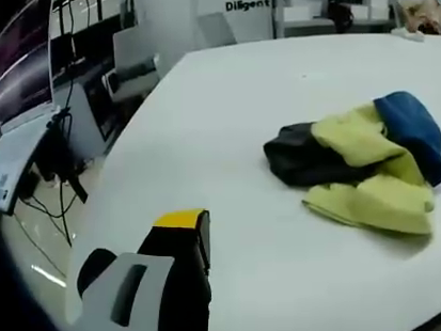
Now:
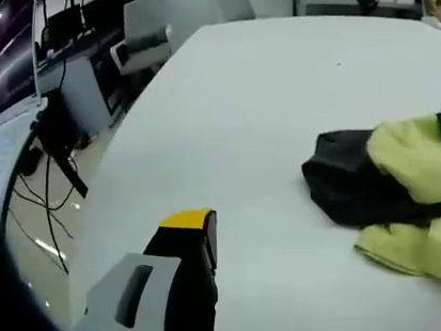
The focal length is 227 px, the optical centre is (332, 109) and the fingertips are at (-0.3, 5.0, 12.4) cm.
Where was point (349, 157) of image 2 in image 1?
[298, 136]
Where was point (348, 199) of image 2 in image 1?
[297, 167]
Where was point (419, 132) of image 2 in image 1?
[358, 116]
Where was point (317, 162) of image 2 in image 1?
[274, 142]
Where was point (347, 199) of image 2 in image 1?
[297, 166]
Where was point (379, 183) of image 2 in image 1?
[322, 154]
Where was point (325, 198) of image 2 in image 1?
[280, 167]
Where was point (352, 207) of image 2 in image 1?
[301, 173]
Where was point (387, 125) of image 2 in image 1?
[333, 114]
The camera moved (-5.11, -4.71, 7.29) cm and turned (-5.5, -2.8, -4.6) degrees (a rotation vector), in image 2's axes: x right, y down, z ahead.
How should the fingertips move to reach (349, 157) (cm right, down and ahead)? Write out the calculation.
Same point in image 1: (298, 136)
Lens distortion: small
With the camera's turn undone = (298, 136) rotated by (5.5, 2.8, 4.6) degrees = (308, 112)
Disparity in y = 112 − 157 = -45 px
Pixels from centre = 112 − 109 = 3 px
Depth = (focal length × move down − pixels from centre × move ahead) / disparity = (227 × (-4.71) − 3 × 7.29) / (-45) = (-1069.17 − 21.87) / (-45) = -1091.04 / (-45) = 24.2 cm
Right of the camera = (x − centre x) × depth / focal length = (349 − 332) × 24.2 / 227 = 1.8 cm
Down from the camera = (y − centre y) × depth / focal length = (157 − 109) × 24.2 / 227 = 5.1 cm
From the fingertips = (right, down, depth) − fingertips = (1.8, 5.1, 24.2) − (-0.3, 5.0, 12.4) = (2.1, 0.1, 11.8) cm
Would the fingertips close on that exact spot? no
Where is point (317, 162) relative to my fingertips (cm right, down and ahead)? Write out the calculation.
Same point in image 1: (274, 142)
Lens distortion: small
With the camera's turn undone = (274, 142) rotated by (5.5, 2.8, 4.6) degrees = (285, 116)
Disparity in y = 116 − 162 = -46 px
Pixels from centre = 116 − 109 = 7 px
Depth = (focal length × move down − pixels from centre × move ahead) / disparity = (227 × (-4.71) − 7 × 7.29) / (-46) = (-1069.17 − 51.03) / (-46) = -1120.2 / (-46) = 24.4 cm
Right of the camera ≈ -1.7 cm
Down from the camera ≈ 5.8 cm
From the fingertips = (right, down, depth) − fingertips = (-1.7, 5.8, 24.4) − (-0.3, 5.0, 12.4) = (-1.4, 0.8, 12.0) cm
Would the fingertips close on that exact spot? no
